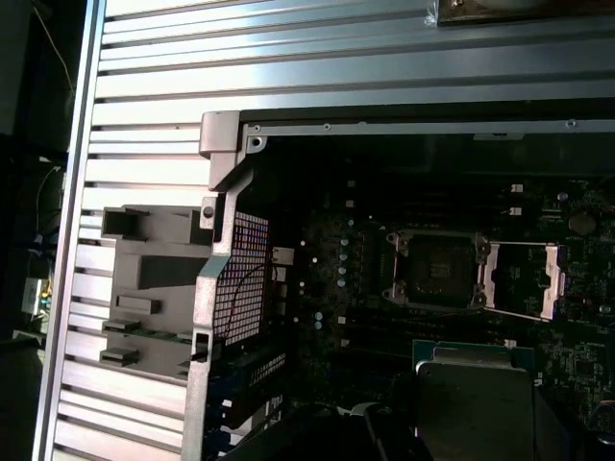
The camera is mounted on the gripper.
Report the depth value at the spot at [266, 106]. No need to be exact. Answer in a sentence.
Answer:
The camera sees the spot at [266, 106] at a depth of 397 millimetres.
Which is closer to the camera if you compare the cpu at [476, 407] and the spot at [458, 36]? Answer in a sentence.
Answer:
When the cpu at [476, 407] and the spot at [458, 36] are compared by distance to the camera, the closer is the cpu at [476, 407].
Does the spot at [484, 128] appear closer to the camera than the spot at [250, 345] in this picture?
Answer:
yes
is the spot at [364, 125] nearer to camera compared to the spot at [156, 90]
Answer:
yes
